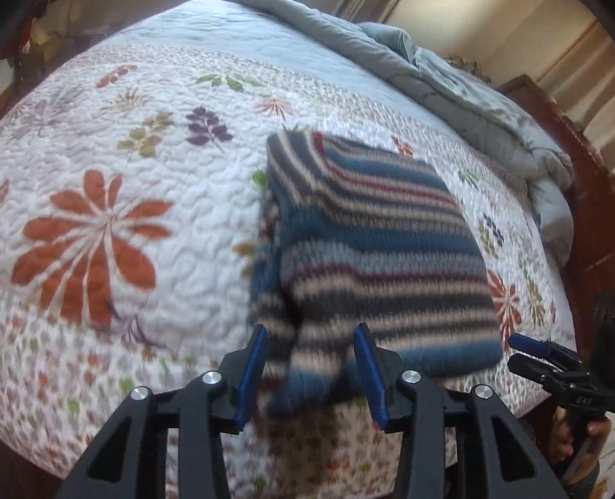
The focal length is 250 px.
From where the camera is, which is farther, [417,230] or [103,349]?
[417,230]

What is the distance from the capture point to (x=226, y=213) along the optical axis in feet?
0.759

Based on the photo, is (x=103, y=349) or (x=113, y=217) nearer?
(x=103, y=349)

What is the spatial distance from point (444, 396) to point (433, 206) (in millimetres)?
194

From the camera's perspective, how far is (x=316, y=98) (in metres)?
0.455

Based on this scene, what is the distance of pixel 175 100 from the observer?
0.286 meters

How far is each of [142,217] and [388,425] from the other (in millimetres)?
230

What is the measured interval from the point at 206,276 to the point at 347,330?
12.3 cm

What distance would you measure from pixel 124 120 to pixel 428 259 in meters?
0.382

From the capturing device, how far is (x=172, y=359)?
156 mm

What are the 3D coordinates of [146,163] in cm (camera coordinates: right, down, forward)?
(-16.9, -9.3, 21.5)

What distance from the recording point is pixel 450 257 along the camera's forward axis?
0.190 metres

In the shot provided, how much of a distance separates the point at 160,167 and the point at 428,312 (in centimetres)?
28.1

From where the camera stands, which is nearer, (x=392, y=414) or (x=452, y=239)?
(x=392, y=414)

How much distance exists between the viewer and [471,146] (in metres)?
0.731

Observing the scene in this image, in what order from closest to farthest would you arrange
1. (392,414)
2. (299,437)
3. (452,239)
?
(392,414) → (299,437) → (452,239)

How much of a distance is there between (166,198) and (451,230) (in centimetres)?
26.9

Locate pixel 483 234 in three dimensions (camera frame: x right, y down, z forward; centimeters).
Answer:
(36.7, -3.8, 43.2)

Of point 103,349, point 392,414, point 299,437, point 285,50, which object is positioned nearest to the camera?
point 392,414

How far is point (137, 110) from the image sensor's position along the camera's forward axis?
0.248 m

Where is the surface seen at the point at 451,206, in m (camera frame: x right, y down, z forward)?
(0.150, -0.047, 0.230)

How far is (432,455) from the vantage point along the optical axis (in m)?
0.040

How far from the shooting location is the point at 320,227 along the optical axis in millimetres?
162
